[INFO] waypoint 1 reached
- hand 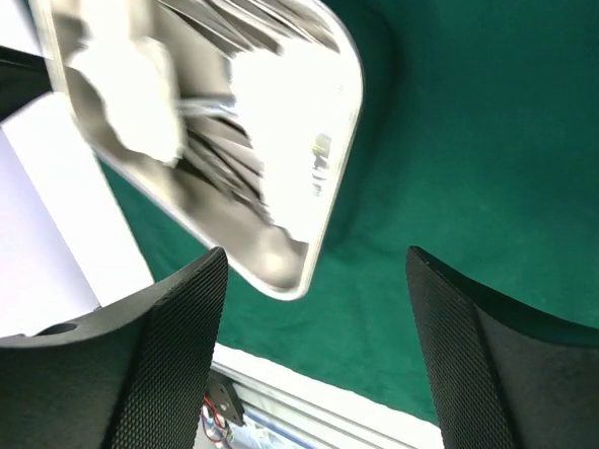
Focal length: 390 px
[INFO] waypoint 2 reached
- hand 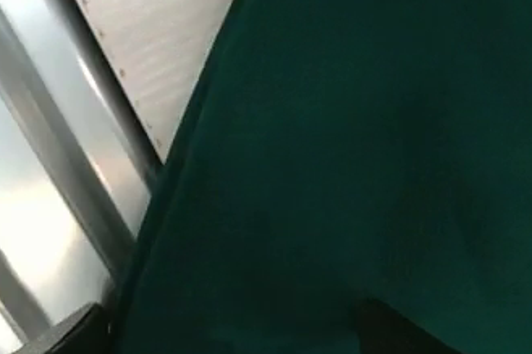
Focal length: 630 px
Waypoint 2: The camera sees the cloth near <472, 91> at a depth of 124 mm.
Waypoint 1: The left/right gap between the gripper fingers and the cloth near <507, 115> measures 73 mm right.
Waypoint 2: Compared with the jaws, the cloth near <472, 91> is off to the right.
